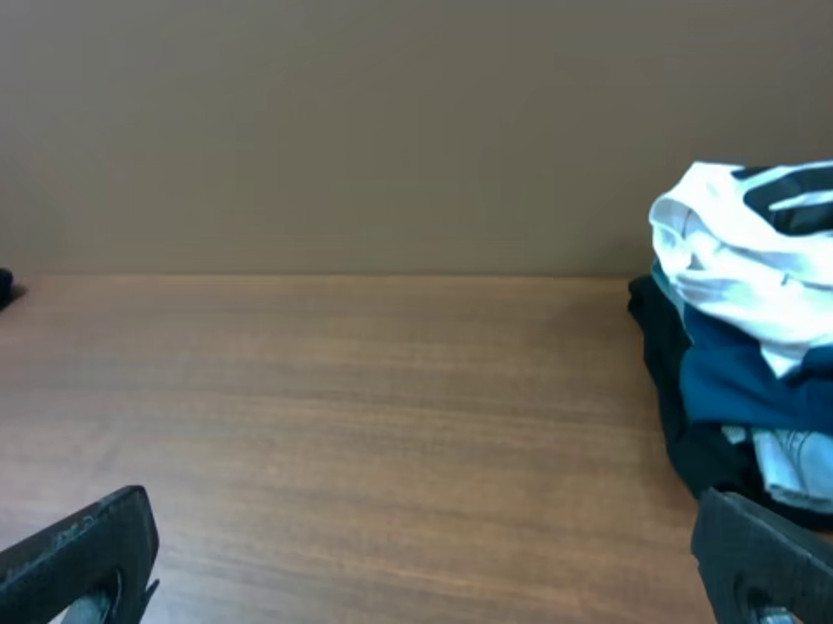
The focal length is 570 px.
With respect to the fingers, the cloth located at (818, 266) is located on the right.
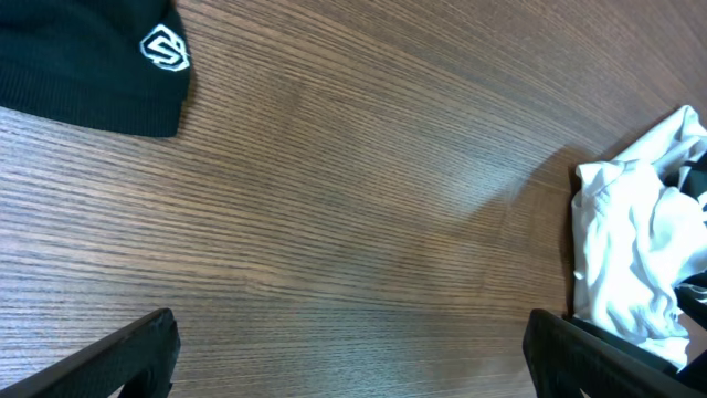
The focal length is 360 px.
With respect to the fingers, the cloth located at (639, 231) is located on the right.
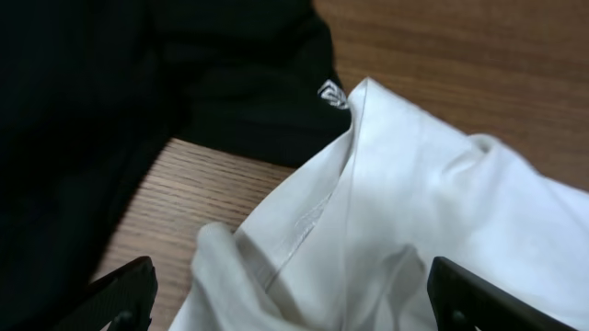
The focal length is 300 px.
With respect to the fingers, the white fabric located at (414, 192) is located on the right.
